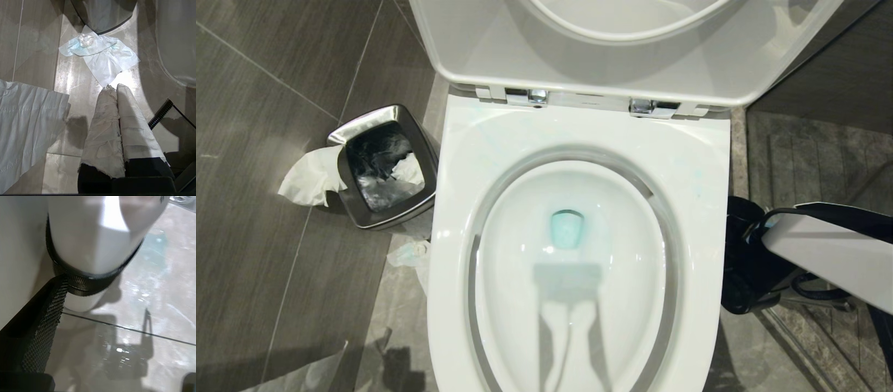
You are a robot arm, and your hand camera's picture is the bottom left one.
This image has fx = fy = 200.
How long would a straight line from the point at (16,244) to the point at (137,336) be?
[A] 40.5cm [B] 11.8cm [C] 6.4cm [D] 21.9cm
D
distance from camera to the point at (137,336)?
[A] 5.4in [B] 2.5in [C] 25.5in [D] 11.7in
D
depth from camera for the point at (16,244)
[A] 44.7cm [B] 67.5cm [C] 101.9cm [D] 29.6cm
D
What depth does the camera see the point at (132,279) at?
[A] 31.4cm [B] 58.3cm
A
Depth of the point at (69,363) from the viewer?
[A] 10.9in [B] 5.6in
A
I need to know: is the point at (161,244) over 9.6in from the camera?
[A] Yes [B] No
A
